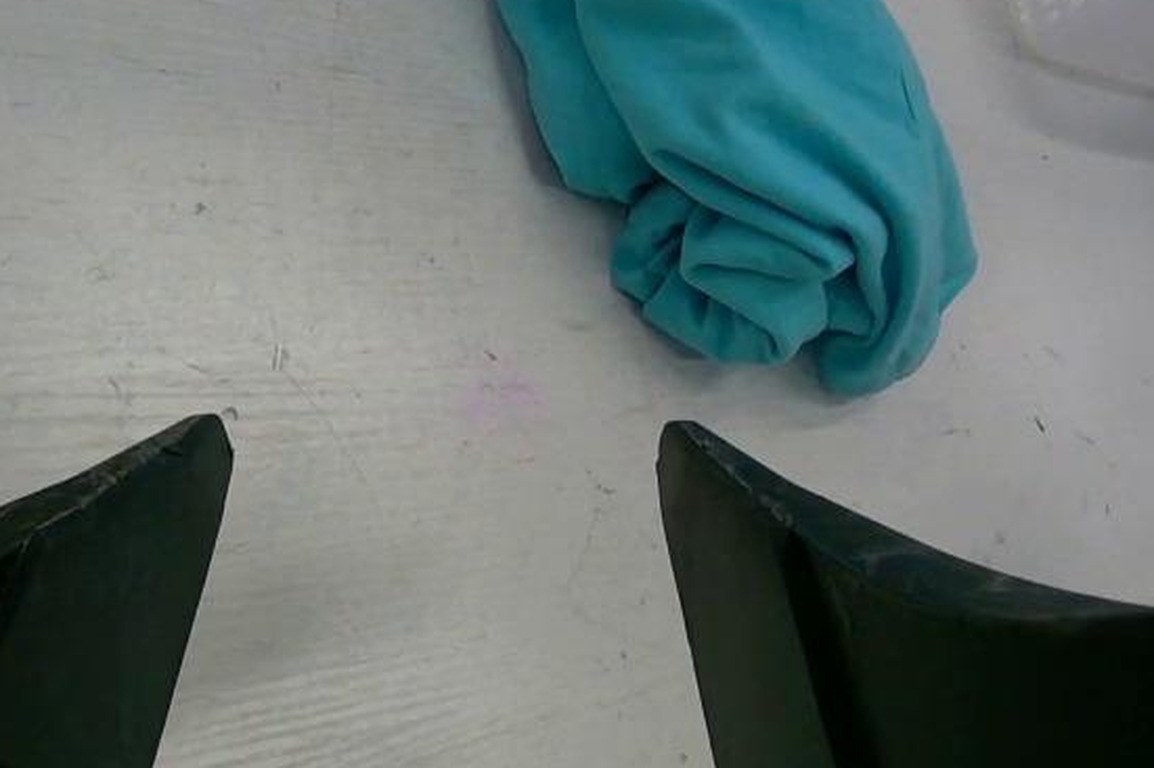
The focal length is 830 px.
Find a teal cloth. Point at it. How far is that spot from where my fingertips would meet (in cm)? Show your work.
Where the fingertips would meet: at (438, 437), depth: about 14.9 cm
Teal cloth: at (727, 86), depth: about 23.6 cm
Forward = object depth - fingertip depth = 23.6 - 14.9 = 8.7 cm
Right of the fingertips: about 8.0 cm
Down from the fingertips: about -9.1 cm
Straight-line distance = sqrt(forward^2 + right^2 + down^2) = sqrt(8.7^2 + 8.0^2 + (-9.1)^2) = 14.9 cm
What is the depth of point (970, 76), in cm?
44.0
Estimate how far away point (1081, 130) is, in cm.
49.2
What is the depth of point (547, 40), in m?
0.269
